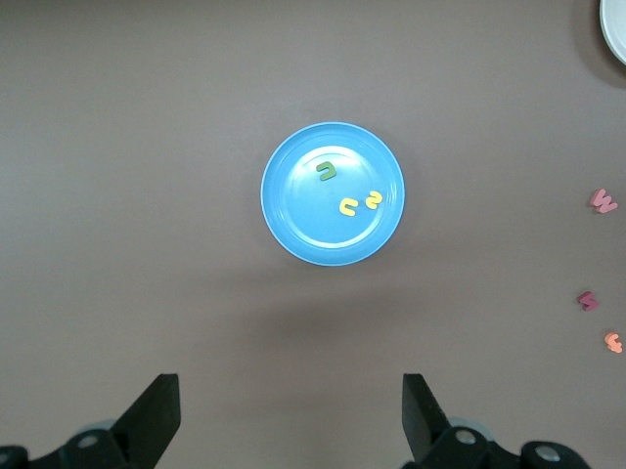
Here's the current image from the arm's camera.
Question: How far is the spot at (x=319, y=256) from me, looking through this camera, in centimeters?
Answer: I'd estimate 54.0 centimeters.

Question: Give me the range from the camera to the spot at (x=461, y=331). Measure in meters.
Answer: I'd estimate 0.572 meters.

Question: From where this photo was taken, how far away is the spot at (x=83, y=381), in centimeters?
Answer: 59.0 centimeters, roughly.

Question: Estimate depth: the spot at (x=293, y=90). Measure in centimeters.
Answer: That's 52.4 centimeters.

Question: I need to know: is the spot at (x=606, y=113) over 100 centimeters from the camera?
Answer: no

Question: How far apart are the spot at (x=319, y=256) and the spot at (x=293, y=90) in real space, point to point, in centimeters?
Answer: 23.4 centimeters or so.

